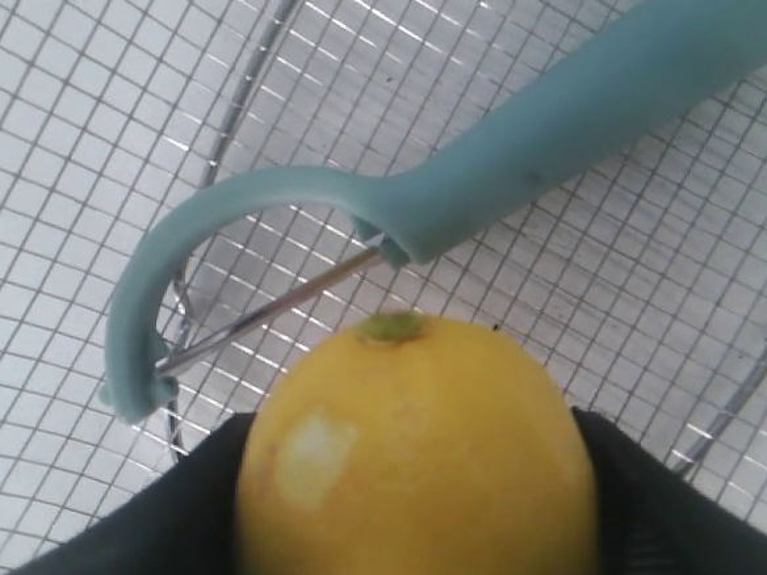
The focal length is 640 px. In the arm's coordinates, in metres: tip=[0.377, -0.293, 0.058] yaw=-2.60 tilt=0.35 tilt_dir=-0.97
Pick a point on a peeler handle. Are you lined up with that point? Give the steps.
Peeler handle: at (665, 55)
Where the gripper would land: (416, 458)
Error right in the picture ≈ 0.050 m
Error up in the picture ≈ 0.077 m
Picture right, in the arm's axes = (cos(yaw), sin(yaw)) = (cos(-2.60), sin(-2.60)) = (-0.857, -0.516)
Picture up, in the arm's axes = (-sin(yaw), cos(yaw)) = (0.516, -0.857)
Move = error right · picture right + error up · picture up = 0.050 · (-0.857, -0.516) + 0.077 · (0.516, -0.857) = (-0.003, -0.092) m
New position = tip + move = (0.377, -0.293) + (-0.003, -0.092) = (0.374, -0.385) m
Distance to move = √((-0.003)² + (-0.092)²) = 0.092 m
Lined up (within 0.02 m)? 0.092 ≥ 0.02, so no
